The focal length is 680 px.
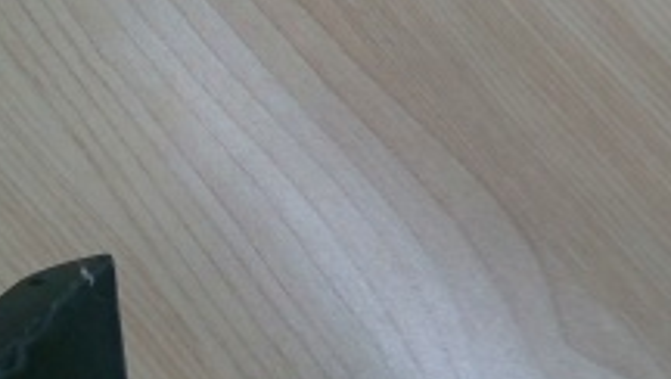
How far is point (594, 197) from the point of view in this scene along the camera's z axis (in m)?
0.186

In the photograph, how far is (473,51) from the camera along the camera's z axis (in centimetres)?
20.4

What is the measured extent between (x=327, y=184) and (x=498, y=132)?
0.052 meters

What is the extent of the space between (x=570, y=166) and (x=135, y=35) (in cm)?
12.9

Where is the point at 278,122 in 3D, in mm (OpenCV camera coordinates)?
(-16, -18, 190)

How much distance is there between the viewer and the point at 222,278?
0.556 ft

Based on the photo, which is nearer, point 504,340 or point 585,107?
point 504,340

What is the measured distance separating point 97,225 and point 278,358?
0.189 ft

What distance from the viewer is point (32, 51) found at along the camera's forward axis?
195mm

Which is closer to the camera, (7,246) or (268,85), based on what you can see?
(7,246)

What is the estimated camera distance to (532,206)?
0.602 feet

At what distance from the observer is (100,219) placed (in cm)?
17.4

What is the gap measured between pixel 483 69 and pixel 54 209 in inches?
4.93

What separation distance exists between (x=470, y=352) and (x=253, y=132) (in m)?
0.083

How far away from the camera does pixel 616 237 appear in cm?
18.1

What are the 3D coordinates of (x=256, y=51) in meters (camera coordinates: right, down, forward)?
(-0.023, -0.039, 0.199)

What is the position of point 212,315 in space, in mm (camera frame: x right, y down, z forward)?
(-30, 31, 165)

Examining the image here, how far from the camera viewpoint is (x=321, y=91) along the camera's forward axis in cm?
19.5

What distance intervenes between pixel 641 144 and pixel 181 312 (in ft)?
0.449

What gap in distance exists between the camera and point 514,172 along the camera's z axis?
18.8 cm

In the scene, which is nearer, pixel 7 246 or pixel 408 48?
pixel 7 246
